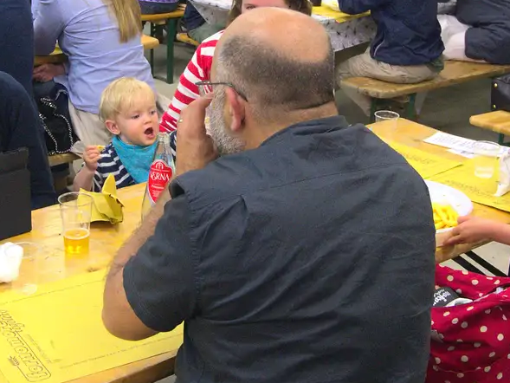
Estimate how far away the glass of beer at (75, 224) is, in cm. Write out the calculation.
Edge pixels: (75, 191), (75, 255)
Physical span ≈ 15.9 cm
Span in pixels = 255 − 191 = 64 px
Focal length ≈ 900 px
Distance from the camera = focal length × physical span ÷ span in pixels = 900 × 15.9 ÷ 64 = 223.6 cm
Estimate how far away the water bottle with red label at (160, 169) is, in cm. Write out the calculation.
Edge pixels: (169, 135), (145, 215)
Physical span ≈ 20.9 cm
Span in pixels = √((169 − 145)² + (215 − 135)²) = 84 px
Distance from the camera = focal length × physical span ÷ span in pixels = 900 × 20.9 ÷ 84 = 223.9 cm
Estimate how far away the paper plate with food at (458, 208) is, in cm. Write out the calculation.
Edge pixels: (427, 180), (439, 245)
Physical span ≈ 17.8 cm
Span in pixels = √((439 − 427)² + (245 − 180)²) = 66 px
Distance from the camera = focal length × physical span ÷ span in pixels = 900 × 17.8 ÷ 66 = 242.7 cm
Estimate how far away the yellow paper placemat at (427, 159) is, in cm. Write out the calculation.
Edge pixels: (383, 140), (461, 164)
Physical span ≈ 26.1 cm
Span in pixels = √((461 − 383)² + (164 − 140)²) = 82 px
Distance from the camera = focal length × physical span ÷ span in pixels = 900 × 26.1 ÷ 82 = 286.5 cm
